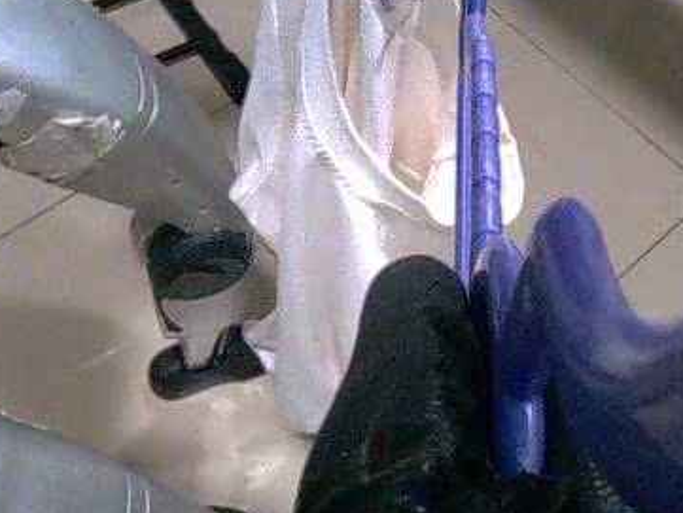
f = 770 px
**Question:** Please verify whether the lens is less than 2 m from the surface at (x=263, y=428). True or false?
**Answer:** true

**Question:** Tell me the distance from the camera to the surface at (x=82, y=50). Tell me briefly.
**Answer:** The surface at (x=82, y=50) is at a depth of 0.424 m.

**Question:** Let me know the depth of the surface at (x=195, y=252). Use a full sentence.
**Answer:** From the look of it, the surface at (x=195, y=252) is 0.611 m from the camera.

**Question:** Please report the distance between the lens and the surface at (x=180, y=16). Use a full sentence.
**Answer:** The camera's distance to the surface at (x=180, y=16) comes out to 1.200 m.

**Question:** Of the surface at (x=250, y=428) and the surface at (x=595, y=89), which has the smaller depth? Use a full sentence.
**Answer:** Of the surface at (x=595, y=89) and the surface at (x=250, y=428), the one nearer the lens is the surface at (x=250, y=428).

**Question:** i need the depth for the surface at (x=135, y=74)
Use a full sentence.
**Answer:** The distance from the camera to the surface at (x=135, y=74) is 0.454 m.

